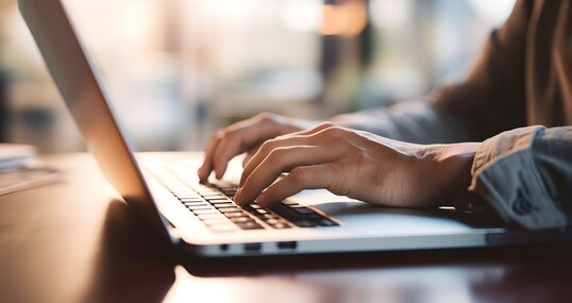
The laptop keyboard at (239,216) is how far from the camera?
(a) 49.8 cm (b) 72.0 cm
(b)
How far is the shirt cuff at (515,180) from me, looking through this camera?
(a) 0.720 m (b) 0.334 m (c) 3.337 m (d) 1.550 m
(a)
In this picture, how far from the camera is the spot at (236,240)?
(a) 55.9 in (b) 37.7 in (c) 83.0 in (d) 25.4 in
(d)
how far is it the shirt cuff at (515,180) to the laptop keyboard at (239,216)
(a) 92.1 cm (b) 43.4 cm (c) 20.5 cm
(c)
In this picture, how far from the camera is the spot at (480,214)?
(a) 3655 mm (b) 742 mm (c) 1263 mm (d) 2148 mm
(b)
